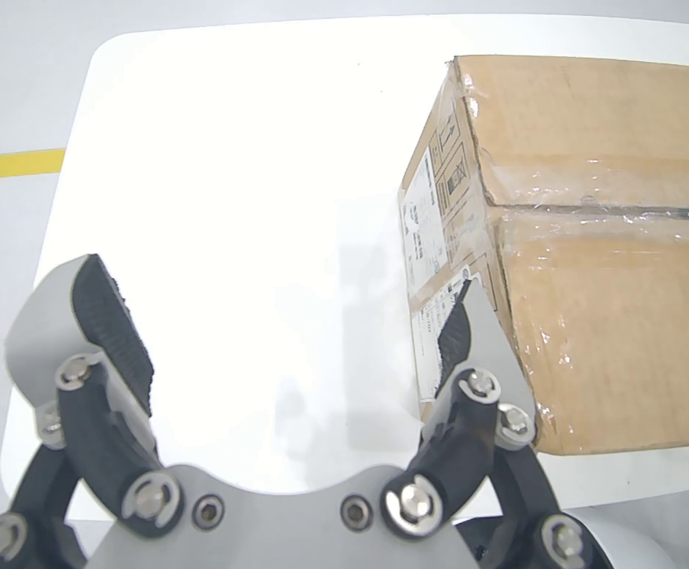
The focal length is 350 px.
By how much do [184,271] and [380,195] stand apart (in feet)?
0.741

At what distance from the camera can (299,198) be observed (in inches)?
14.81

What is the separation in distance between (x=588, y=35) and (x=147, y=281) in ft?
2.148

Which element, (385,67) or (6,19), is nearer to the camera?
(385,67)

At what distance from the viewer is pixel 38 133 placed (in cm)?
99.6

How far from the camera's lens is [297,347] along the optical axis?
0.330 metres

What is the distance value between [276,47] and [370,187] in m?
0.245

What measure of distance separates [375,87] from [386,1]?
1.288m

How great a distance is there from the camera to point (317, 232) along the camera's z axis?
367mm

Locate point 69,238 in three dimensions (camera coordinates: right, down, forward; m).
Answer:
(-0.299, -0.050, 0.331)

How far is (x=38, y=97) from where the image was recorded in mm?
1035

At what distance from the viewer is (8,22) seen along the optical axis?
112.3cm

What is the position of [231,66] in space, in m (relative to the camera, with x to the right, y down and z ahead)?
(-0.145, -0.288, 0.421)

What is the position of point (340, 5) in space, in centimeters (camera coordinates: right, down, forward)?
(-0.7, -111.6, 132.0)

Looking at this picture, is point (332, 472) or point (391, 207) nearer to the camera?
point (332, 472)

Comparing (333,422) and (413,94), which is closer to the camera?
(333,422)

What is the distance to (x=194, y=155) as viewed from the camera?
378 mm

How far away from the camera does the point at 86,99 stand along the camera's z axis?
15.21 inches

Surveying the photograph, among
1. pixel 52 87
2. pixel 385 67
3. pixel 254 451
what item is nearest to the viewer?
pixel 254 451

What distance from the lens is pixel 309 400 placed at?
319mm

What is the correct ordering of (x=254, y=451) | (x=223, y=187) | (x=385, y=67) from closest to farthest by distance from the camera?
(x=254, y=451)
(x=223, y=187)
(x=385, y=67)

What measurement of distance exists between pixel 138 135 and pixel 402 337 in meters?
0.383

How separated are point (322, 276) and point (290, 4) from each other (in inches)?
57.85
